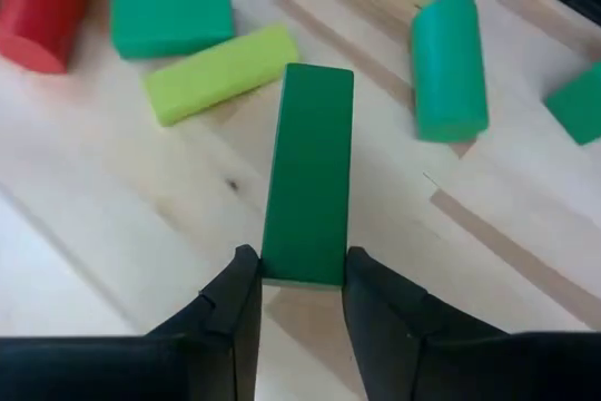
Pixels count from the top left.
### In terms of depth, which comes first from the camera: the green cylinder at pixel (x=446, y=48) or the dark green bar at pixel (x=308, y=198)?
dark green bar

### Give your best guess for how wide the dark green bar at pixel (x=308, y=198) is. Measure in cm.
2.4

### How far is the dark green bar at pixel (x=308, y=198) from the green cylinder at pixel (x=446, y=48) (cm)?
10.8

